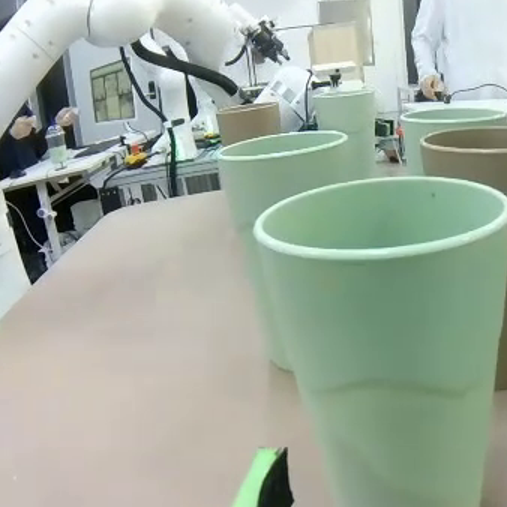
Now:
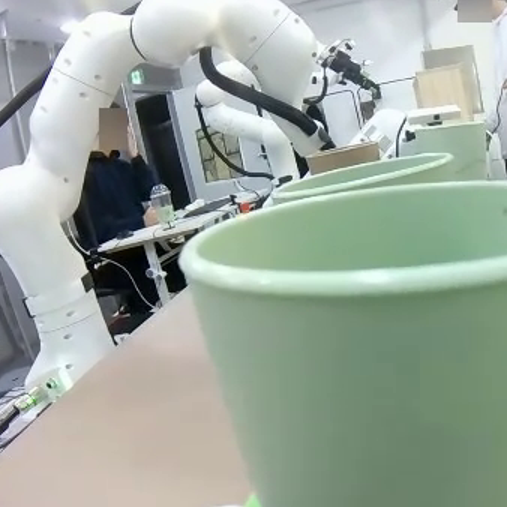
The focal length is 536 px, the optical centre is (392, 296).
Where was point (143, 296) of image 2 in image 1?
[32, 235]
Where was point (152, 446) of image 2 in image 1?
[97, 356]
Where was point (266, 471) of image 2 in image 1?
[276, 303]
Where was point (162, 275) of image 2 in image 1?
[53, 215]
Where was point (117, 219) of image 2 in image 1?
[11, 158]
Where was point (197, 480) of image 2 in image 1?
[142, 379]
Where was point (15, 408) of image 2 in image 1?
out of view
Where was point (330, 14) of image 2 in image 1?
out of view
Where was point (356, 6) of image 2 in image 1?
out of view
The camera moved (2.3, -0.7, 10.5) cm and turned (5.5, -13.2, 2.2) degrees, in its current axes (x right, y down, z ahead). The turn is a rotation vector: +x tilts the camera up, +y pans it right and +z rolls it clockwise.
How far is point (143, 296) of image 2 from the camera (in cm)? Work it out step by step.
In image 1: (32, 235)
Lens distortion: too large to triangulate
Estimated depth ≈ 262.2 cm
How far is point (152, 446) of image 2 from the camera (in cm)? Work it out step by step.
In image 1: (97, 356)
Lens distortion: too large to triangulate
Estimated depth ≈ 36.1 cm
